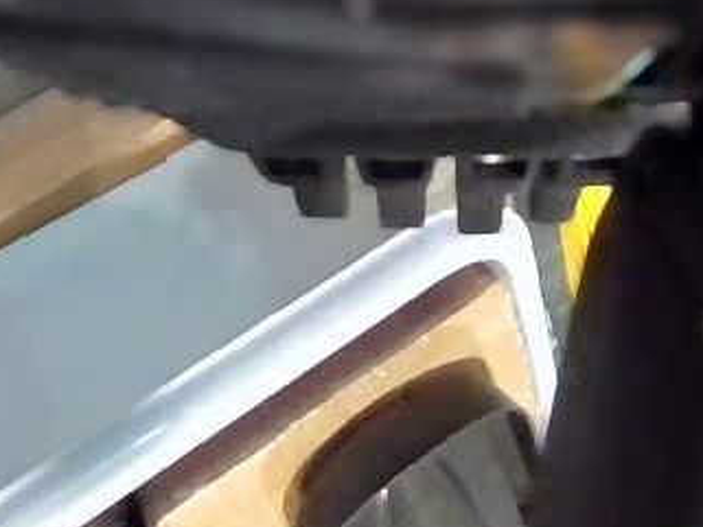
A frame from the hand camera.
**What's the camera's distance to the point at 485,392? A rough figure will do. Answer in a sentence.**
The z-distance from the camera to the point at 485,392 is 14 inches.

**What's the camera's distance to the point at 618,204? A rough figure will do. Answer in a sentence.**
The z-distance from the camera to the point at 618,204 is 2 inches.

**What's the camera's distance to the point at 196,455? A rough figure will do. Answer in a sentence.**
The z-distance from the camera to the point at 196,455 is 13 inches.

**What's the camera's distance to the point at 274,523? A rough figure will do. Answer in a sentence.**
The z-distance from the camera to the point at 274,523 is 14 inches.

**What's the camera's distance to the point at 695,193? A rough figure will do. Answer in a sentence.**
The z-distance from the camera to the point at 695,193 is 2 inches.

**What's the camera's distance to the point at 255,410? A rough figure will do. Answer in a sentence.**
The z-distance from the camera to the point at 255,410 is 13 inches.

